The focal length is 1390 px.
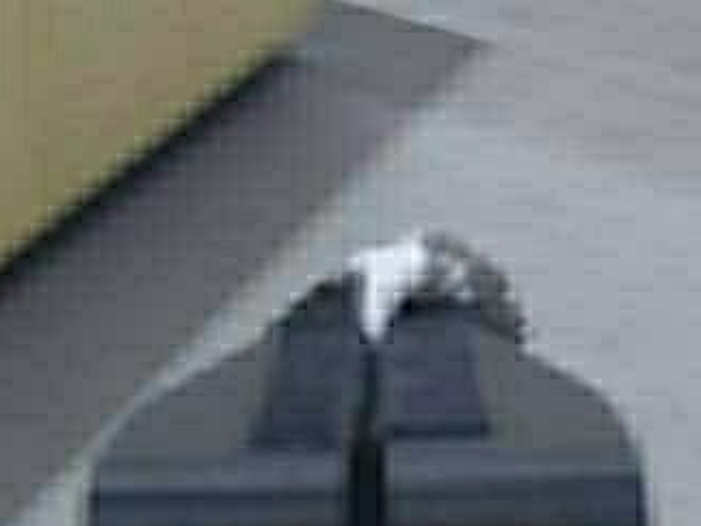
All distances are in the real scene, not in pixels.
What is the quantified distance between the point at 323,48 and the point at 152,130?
59.9 centimetres

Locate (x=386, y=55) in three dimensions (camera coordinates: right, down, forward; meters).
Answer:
(0.073, -0.432, 2.897)

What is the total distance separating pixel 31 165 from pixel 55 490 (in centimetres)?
52.8

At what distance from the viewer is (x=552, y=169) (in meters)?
2.57

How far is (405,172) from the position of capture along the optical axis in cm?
253.8

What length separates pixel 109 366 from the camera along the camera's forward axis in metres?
2.07

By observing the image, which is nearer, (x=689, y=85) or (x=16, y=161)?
(x=16, y=161)

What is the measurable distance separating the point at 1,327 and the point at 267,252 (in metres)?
0.45

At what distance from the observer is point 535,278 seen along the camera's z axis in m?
2.28

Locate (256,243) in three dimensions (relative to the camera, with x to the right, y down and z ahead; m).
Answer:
(-0.156, -0.032, 2.340)

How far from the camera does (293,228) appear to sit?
7.797 feet

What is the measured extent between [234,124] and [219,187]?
21.5cm

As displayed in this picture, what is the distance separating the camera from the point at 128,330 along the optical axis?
214.2 cm

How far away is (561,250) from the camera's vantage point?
92.76 inches

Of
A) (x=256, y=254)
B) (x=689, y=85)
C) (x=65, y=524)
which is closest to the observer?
(x=65, y=524)

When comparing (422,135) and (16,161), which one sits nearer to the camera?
(16,161)

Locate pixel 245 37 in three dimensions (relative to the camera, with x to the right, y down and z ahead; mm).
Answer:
(-196, -420, 2615)

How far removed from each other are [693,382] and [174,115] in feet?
3.32

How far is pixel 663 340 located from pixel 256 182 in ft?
2.53

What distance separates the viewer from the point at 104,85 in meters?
2.25

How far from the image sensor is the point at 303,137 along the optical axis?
8.594ft

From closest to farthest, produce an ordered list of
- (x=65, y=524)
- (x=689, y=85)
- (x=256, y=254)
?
1. (x=65, y=524)
2. (x=256, y=254)
3. (x=689, y=85)

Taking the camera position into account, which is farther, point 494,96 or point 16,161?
point 494,96
